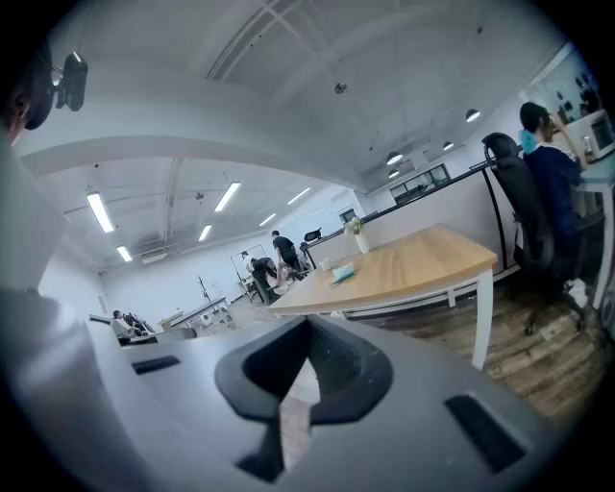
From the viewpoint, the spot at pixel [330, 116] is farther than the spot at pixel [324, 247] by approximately 1.05 m.
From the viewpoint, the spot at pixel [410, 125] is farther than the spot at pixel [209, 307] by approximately 0.74 m.
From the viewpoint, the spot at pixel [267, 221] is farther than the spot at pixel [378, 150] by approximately 1.69 m.
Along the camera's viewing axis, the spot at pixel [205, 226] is 4.30 m out.
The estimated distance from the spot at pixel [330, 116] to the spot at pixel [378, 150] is 2.70 m.
